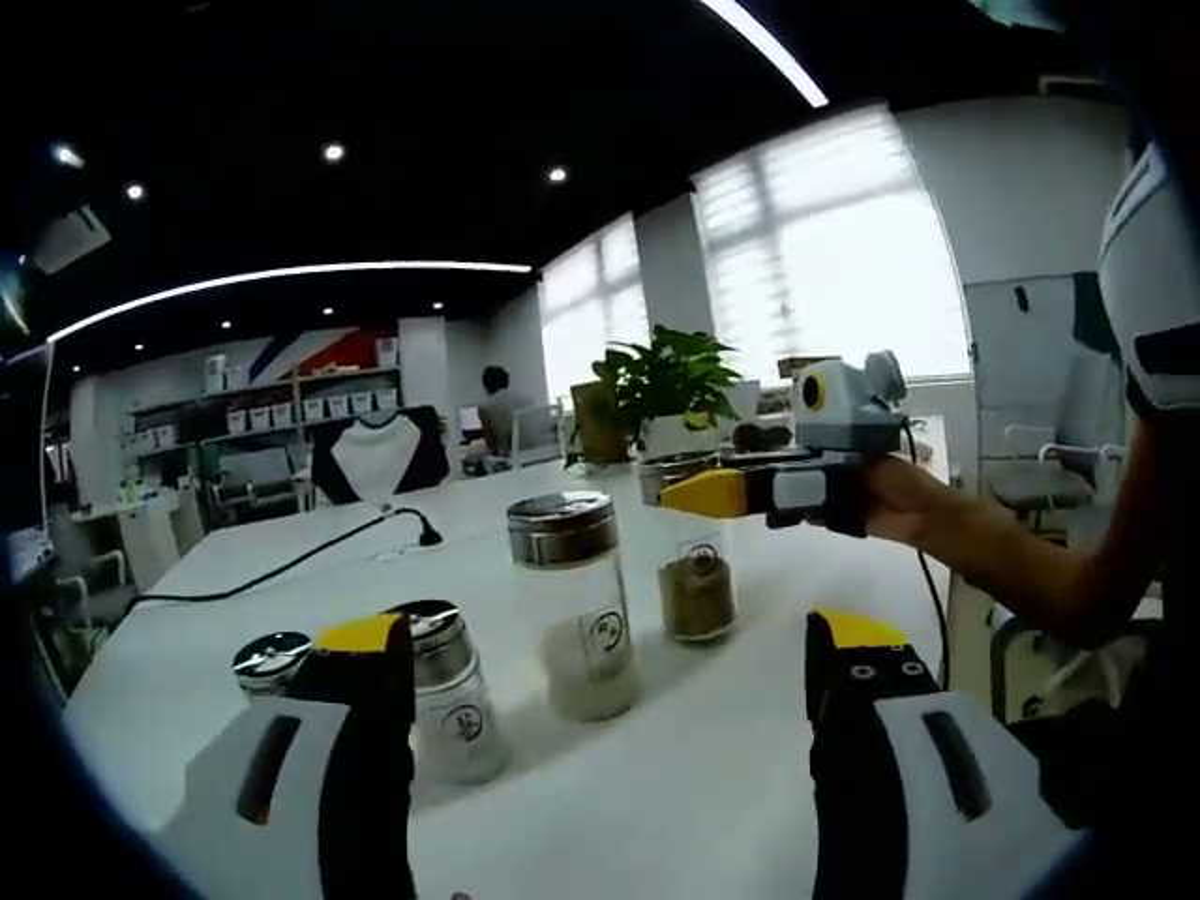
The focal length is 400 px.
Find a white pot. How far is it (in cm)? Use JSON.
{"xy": [668, 435], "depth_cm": 96.6}
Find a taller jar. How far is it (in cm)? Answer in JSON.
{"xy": [559, 533], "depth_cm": 17.1}
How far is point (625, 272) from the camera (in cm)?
328.0
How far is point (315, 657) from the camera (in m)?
0.068
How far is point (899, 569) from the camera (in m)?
0.276
